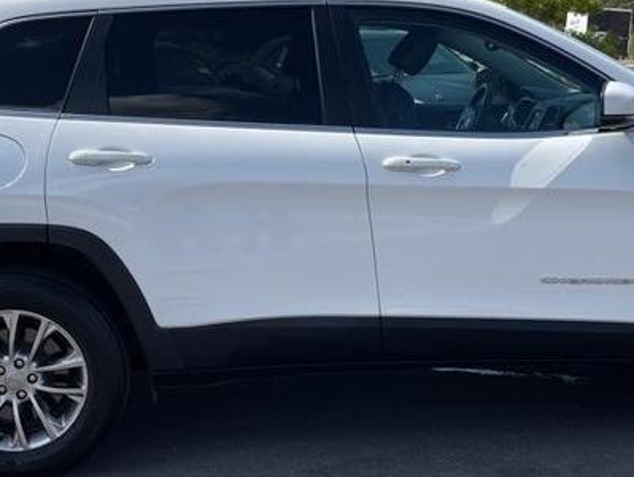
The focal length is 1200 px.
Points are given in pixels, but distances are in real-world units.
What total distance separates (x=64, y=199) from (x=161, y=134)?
42cm

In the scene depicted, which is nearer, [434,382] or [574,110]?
[574,110]

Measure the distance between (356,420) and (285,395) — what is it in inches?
19.9

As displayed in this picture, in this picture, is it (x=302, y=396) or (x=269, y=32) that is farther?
(x=302, y=396)

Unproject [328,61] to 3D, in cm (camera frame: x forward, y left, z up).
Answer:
(454, -4, 67)

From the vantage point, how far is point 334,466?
4.65 m

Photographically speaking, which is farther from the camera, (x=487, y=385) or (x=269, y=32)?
(x=487, y=385)

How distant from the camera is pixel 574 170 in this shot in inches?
175

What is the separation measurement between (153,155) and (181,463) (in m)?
1.24

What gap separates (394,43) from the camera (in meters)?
4.62

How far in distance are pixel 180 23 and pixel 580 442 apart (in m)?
2.29

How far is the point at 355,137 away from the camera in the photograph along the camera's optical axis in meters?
4.44

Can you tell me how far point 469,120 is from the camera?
459cm

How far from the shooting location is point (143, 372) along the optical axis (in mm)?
4736

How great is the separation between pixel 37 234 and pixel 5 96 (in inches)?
21.0

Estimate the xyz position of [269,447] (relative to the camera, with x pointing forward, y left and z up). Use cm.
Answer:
(488, 19, -84)

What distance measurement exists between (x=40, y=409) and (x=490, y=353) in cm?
169

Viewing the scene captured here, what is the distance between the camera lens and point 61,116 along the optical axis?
4.41 m

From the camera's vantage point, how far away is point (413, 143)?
4442mm

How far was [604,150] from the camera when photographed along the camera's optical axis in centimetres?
448

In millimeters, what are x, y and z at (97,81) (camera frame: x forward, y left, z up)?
(4464, 811, 580)
